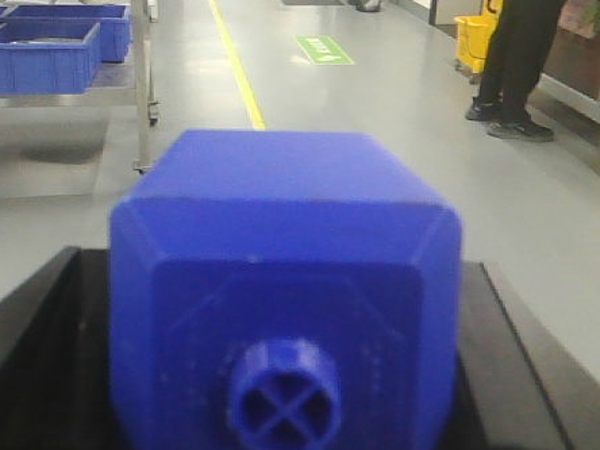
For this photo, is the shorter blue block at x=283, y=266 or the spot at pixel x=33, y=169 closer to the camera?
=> shorter blue block at x=283, y=266
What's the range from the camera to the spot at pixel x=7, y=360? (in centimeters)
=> 7.8
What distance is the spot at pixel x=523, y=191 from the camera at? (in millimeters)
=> 2406
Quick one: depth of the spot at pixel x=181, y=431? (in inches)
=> 3.2
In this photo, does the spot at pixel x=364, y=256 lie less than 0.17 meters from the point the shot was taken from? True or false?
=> True.
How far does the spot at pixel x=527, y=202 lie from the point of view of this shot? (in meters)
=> 2.334
